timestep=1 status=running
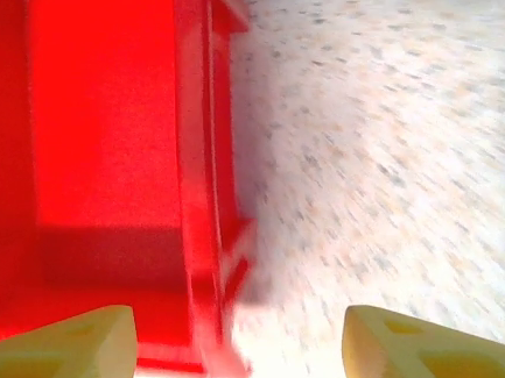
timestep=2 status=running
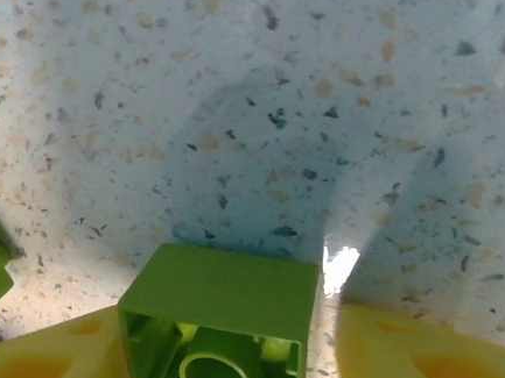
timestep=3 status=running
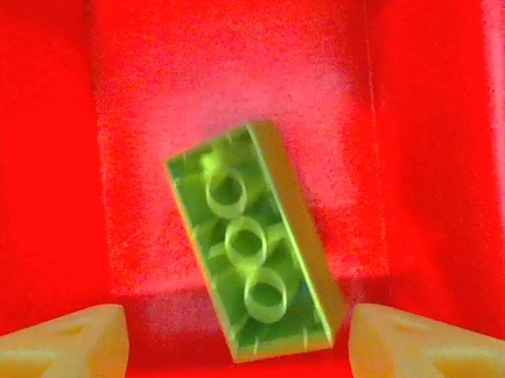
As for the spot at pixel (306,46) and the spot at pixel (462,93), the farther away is the spot at pixel (306,46).
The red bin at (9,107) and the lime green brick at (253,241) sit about 7.5 centimetres from each other.
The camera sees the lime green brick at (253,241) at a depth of 13.8 centimetres.
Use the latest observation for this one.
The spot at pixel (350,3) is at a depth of 15.4 centimetres.
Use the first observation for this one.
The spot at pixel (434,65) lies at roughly 18.3 centimetres from the camera.
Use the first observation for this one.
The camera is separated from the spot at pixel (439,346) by 7.4 centimetres.
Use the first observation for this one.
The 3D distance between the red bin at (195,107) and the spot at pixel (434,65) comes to 11.1 centimetres.
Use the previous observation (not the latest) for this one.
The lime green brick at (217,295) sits 8.0 centimetres from the camera.
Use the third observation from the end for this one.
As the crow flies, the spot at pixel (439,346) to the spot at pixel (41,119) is 19.7 centimetres.
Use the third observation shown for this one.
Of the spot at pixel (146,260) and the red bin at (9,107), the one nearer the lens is the red bin at (9,107).
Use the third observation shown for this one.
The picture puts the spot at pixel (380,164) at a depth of 15.8 centimetres.
